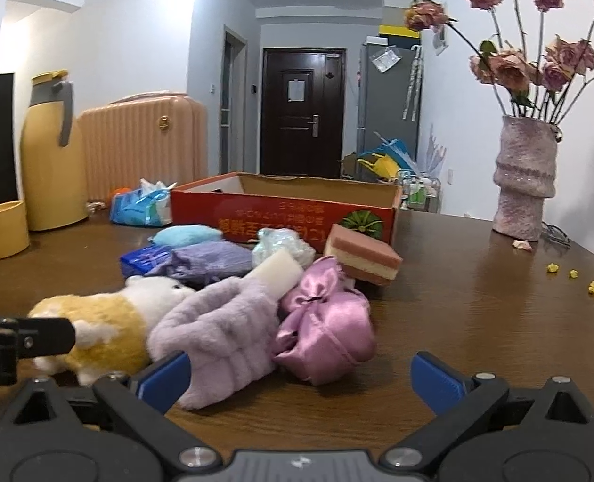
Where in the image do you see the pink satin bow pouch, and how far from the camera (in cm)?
[328, 333], 20.4 cm

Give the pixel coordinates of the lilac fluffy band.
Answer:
[219, 333]

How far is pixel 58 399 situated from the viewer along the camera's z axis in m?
0.065

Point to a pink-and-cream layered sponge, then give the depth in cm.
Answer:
[365, 257], 32.2 cm

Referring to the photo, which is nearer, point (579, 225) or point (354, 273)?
point (354, 273)

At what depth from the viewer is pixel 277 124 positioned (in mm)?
4757

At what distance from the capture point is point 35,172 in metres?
0.508

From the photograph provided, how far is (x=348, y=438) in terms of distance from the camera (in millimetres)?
168

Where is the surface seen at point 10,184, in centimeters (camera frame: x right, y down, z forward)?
(-54.2, -12.2, 49.4)

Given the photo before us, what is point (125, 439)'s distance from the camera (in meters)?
0.054

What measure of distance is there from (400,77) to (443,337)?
9.986 ft

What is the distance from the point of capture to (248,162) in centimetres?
457.6

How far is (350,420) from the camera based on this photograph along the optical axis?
18.3 cm

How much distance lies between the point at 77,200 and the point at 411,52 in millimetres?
3006

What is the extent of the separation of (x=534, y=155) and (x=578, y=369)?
454 mm

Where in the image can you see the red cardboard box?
(283,210)

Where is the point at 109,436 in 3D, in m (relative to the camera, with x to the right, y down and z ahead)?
(-0.038, 0.038, 0.054)

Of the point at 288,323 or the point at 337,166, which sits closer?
the point at 288,323

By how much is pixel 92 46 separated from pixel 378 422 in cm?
373.8

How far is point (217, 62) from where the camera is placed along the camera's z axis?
10.466ft

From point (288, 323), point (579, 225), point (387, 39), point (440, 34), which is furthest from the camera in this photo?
point (387, 39)
